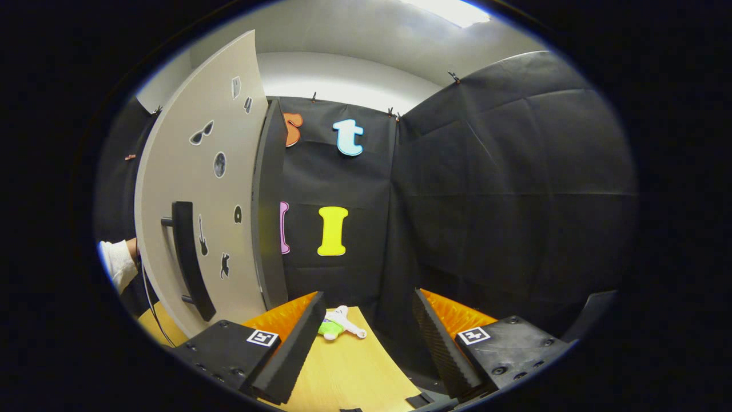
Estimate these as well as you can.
The small green-and-white plush toy near (337, 323) has a depth from the camera of 547 mm.
As the crow flies, the small green-and-white plush toy near (337, 323) to the spot at (393, 208) is 805 mm.
The real-world distance between the spot at (361, 189) and the spot at (329, 234) is approximately 361 mm.
In the real scene, the spot at (269, 173) and the spot at (389, 210) are separated by 820 mm, point to point.
Looking at the spot at (393, 208) and the spot at (460, 120), the camera sits closer to the spot at (460, 120).
